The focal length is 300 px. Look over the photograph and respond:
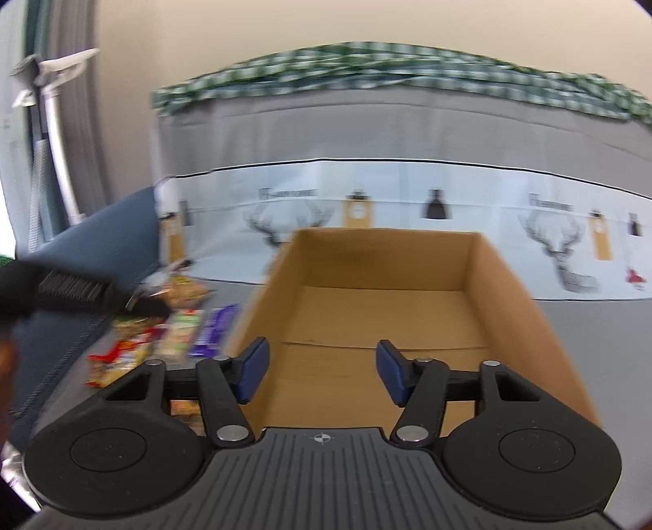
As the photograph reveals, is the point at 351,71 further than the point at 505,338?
Yes

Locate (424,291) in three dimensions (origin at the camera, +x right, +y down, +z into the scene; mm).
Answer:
(162, 29, 470)

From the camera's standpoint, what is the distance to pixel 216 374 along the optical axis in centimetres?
8.3

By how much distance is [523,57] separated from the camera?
1.826 feet

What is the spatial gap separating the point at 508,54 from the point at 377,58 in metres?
0.425

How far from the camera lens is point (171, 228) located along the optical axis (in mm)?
607

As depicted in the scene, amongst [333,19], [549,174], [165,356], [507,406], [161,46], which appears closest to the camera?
[507,406]

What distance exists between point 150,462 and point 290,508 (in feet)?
0.092

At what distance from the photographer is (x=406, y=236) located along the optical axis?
1.382 ft

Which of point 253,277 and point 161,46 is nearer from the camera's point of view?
point 253,277

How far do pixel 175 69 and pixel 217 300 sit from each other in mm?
760

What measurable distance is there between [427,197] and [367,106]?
0.232 meters

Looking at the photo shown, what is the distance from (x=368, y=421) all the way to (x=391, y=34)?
867 millimetres

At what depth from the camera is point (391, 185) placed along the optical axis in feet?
2.009

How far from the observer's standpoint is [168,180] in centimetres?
62.3

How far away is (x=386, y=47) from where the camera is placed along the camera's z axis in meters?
0.621

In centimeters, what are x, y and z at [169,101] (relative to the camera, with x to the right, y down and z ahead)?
(-37.1, -41.7, 58.6)

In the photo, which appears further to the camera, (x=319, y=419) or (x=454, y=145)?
(x=454, y=145)

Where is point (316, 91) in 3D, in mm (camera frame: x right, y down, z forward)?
(-12, -393, 579)

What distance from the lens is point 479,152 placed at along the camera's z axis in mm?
557

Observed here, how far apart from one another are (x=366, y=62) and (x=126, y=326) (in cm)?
70.4

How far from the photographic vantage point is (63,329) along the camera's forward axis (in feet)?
1.110

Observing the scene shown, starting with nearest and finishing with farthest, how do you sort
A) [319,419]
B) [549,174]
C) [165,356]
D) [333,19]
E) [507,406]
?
[507,406], [319,419], [165,356], [549,174], [333,19]
